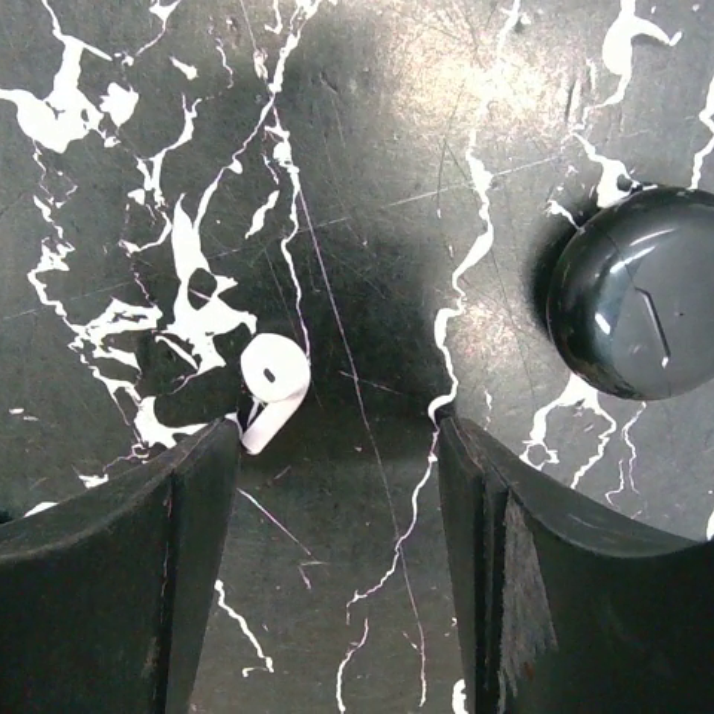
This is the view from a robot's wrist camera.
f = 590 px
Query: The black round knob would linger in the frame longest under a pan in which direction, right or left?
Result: right
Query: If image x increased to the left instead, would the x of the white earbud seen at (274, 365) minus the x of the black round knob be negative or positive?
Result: positive
